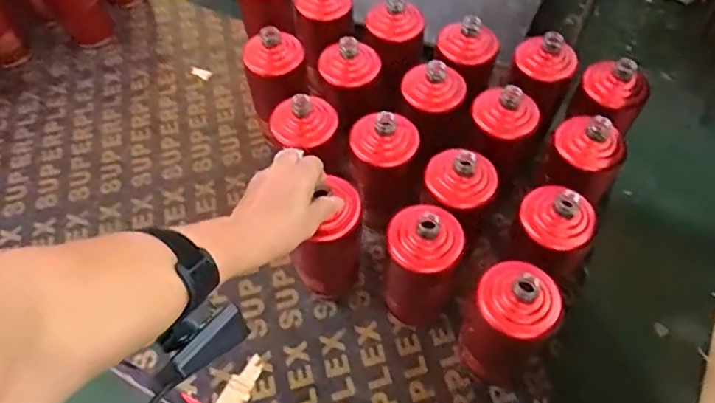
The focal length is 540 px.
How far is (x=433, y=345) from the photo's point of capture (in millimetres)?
662

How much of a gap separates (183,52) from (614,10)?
3.663ft

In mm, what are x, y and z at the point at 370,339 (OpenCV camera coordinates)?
(16, 169, 665)

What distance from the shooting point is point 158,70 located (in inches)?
33.91

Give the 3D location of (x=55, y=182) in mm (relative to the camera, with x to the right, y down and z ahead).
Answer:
(-430, -27, 771)

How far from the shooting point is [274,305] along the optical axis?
27.09 inches

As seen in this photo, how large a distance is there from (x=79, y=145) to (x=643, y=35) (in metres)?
1.32

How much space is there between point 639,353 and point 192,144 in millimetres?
852

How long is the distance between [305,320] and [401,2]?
435 millimetres

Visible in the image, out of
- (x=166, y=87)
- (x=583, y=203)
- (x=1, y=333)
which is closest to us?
(x=1, y=333)

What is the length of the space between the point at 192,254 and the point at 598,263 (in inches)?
37.27

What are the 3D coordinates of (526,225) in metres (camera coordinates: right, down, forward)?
(0.181, 0.026, 0.577)

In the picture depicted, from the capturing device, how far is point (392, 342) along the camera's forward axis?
2.176 ft

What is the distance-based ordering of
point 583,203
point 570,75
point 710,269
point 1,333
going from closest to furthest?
point 1,333 < point 583,203 < point 570,75 < point 710,269

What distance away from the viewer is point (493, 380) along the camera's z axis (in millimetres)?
637

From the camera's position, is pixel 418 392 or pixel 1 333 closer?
pixel 1 333

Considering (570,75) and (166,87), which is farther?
(166,87)

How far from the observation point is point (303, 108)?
62.4 centimetres

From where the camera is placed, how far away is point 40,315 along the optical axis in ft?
0.82

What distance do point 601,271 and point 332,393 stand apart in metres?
0.70

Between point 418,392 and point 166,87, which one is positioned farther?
point 166,87

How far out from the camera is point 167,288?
0.35 meters

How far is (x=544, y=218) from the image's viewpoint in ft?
1.89
